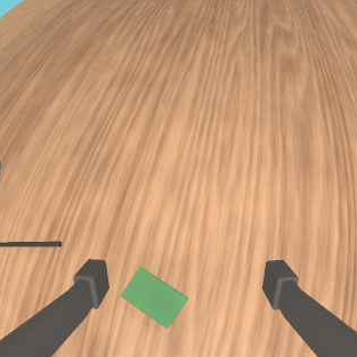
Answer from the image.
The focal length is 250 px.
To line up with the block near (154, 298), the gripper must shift left.
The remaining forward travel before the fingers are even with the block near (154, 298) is 6cm.
